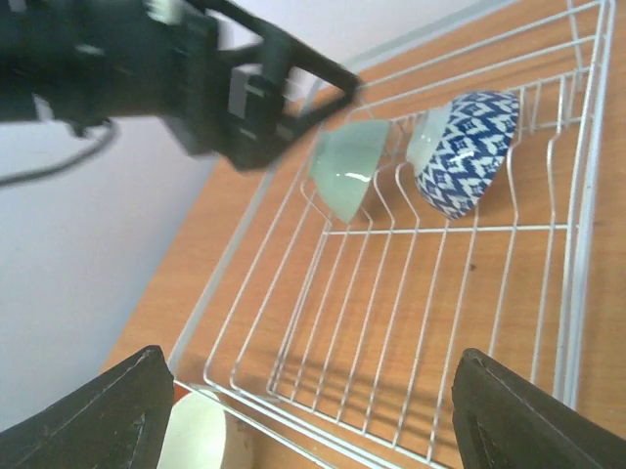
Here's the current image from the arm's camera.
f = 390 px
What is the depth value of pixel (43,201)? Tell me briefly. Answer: The distance between the lens and pixel (43,201) is 70.7 centimeters.
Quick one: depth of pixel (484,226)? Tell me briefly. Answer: Pixel (484,226) sits 35.2 centimeters from the camera.
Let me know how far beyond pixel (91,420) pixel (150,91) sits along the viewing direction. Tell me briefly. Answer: Pixel (150,91) sits deeper in the scene than pixel (91,420), by 11.0 centimeters.
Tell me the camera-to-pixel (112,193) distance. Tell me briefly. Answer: The camera is separated from pixel (112,193) by 79.4 centimeters.
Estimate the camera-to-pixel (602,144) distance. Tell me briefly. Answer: Along the camera's viewing axis, pixel (602,144) is 32.2 centimeters out.
